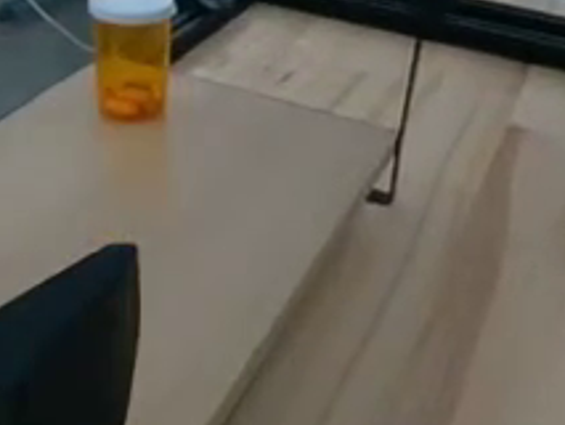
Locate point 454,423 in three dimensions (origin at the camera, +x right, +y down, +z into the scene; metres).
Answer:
(0.074, 0.089, 0.374)

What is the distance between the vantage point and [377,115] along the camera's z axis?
60.5cm

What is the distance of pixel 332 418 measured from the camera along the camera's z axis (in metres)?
0.372

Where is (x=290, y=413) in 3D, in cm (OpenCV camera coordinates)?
(0.4, 8.4, 37.3)

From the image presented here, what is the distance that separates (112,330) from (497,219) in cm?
43.5

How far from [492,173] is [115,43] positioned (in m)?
0.250

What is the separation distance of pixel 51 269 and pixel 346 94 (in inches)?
12.56

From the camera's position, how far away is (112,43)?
1.481 ft

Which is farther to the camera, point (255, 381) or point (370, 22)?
point (370, 22)

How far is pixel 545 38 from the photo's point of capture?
0.698 m

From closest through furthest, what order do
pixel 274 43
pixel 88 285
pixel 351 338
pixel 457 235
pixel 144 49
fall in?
pixel 88 285, pixel 351 338, pixel 144 49, pixel 457 235, pixel 274 43

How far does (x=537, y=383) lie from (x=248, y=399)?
0.132m

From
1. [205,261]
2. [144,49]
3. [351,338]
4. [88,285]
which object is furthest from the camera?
[144,49]

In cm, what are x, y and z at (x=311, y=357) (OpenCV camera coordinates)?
(1.4, 6.6, 40.1)

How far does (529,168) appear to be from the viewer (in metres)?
0.557

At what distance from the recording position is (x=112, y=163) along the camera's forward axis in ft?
1.433

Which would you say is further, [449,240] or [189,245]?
[449,240]

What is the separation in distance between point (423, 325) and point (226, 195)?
0.377 feet

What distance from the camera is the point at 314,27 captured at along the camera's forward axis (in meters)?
0.724

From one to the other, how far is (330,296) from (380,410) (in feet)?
0.253

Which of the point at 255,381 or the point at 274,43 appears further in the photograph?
the point at 274,43

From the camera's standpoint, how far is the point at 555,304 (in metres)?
0.445

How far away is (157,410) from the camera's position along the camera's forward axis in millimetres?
309
